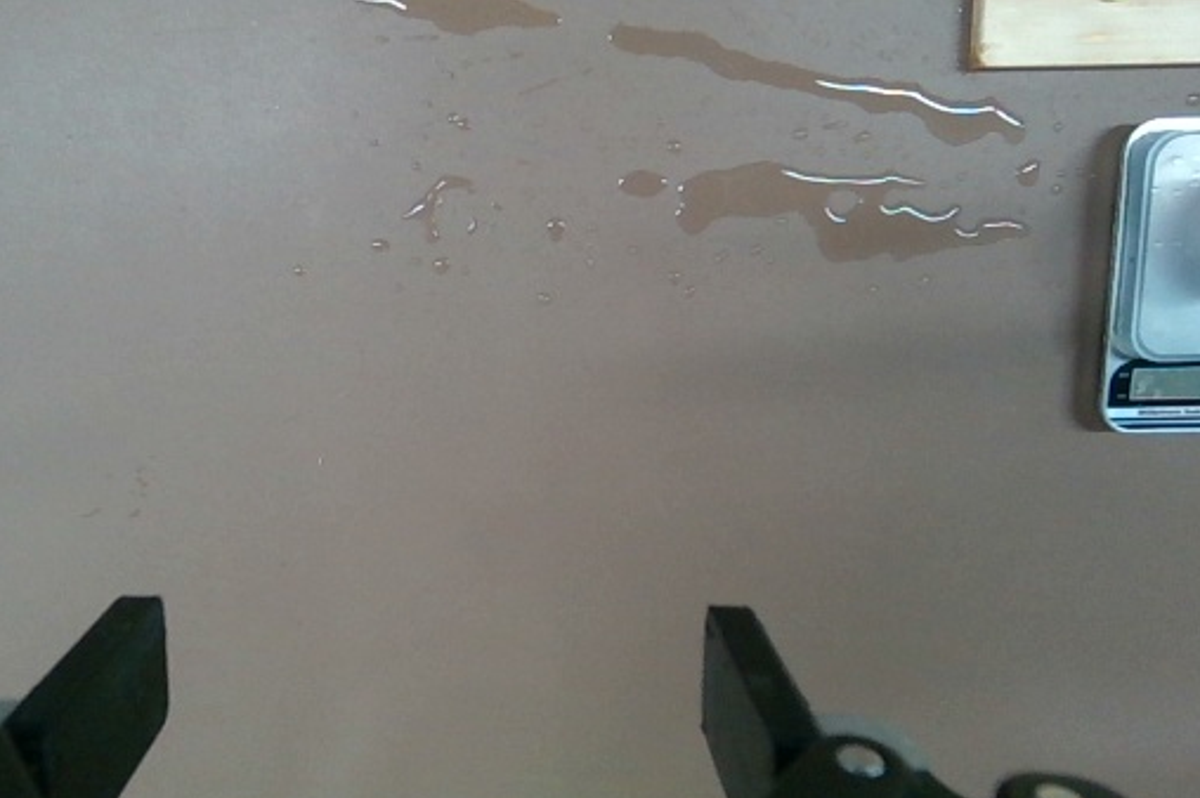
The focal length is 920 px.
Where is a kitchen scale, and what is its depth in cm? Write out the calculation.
Location: (1172, 376)
Opposite edges: (1171, 119), (1171, 430)
Size in pixels = 430 − 119 = 311 px
Physical size ≈ 20.2 cm
Depth = focal length × physical size / size in pixels = 920 × 20.2 / 311 = 59.8 cm
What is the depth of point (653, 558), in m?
0.645
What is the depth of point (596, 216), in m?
0.604
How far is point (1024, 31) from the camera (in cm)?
56.1
